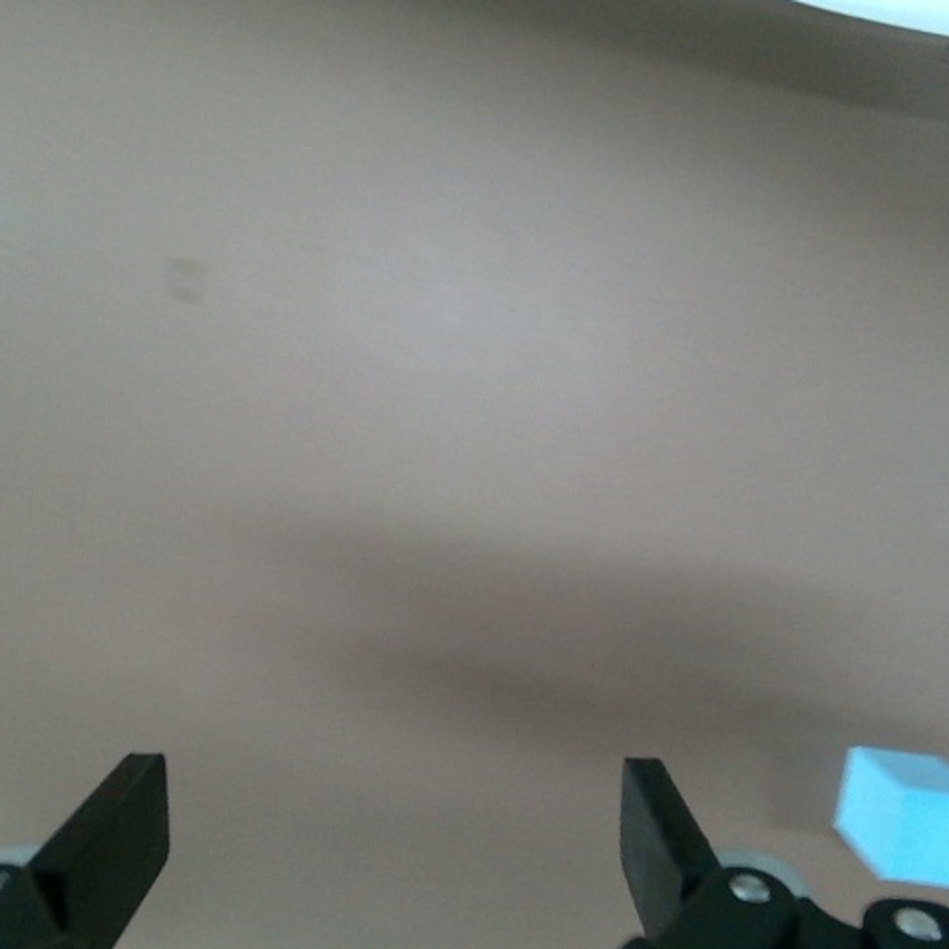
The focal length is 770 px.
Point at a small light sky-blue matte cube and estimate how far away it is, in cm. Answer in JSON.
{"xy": [914, 818], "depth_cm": 47.3}
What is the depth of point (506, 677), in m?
0.534
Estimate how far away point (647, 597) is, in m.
0.523
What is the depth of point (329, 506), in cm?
52.7
